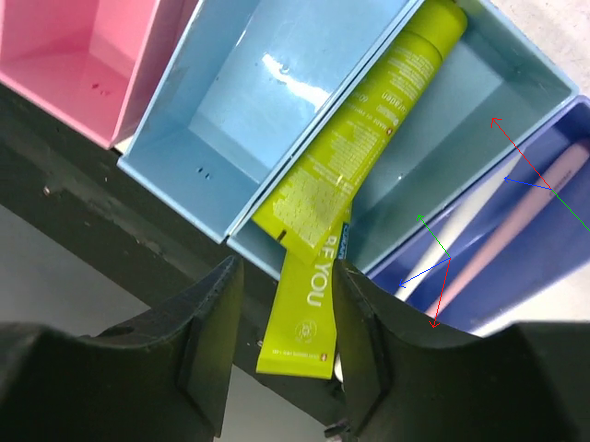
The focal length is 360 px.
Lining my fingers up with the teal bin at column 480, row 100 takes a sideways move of 0.114 metres to the right.
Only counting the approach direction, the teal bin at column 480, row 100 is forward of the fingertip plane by 0.109 metres.
